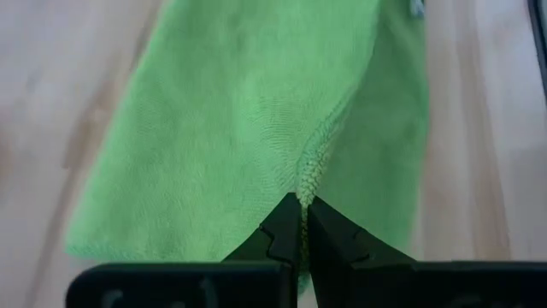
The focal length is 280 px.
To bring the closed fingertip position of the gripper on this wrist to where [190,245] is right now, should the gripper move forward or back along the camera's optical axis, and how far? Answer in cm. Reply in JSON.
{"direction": "forward", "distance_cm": 5.1}

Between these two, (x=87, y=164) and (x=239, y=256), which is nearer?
(x=239, y=256)

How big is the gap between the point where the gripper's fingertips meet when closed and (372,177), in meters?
0.11

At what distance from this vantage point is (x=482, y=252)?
206 mm

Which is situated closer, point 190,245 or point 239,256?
point 239,256

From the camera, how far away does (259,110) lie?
0.612 feet

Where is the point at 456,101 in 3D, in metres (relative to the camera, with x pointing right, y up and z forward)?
(0.160, 0.049, 0.243)

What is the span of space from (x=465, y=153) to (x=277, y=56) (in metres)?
0.17

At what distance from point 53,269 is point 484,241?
0.29 meters

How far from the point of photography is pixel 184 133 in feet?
0.59

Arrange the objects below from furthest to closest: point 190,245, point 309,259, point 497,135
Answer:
point 497,135, point 190,245, point 309,259

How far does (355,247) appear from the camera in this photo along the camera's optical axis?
2.52 inches

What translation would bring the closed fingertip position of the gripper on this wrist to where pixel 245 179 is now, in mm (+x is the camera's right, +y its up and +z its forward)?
(-29, 5, 65)

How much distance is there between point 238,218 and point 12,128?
145 mm

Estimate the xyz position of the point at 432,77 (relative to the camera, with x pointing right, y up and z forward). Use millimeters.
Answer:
(139, 71, 245)

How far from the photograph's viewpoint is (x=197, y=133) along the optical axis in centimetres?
18.1

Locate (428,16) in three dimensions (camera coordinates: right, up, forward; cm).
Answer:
(14.9, 13.6, 26.6)

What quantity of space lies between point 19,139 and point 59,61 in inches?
2.23

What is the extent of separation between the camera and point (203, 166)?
176mm

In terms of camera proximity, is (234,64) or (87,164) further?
(234,64)

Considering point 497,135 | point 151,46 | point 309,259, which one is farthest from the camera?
point 497,135

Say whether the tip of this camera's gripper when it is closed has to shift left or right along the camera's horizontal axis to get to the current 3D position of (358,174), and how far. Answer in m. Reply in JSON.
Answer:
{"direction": "right", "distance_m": 0.049}

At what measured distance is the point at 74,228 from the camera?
0.498ft

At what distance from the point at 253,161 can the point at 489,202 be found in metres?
0.19

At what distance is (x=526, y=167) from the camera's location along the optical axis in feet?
0.78

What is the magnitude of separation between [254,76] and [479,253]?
21.2 centimetres

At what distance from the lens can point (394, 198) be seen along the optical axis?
20.1 centimetres
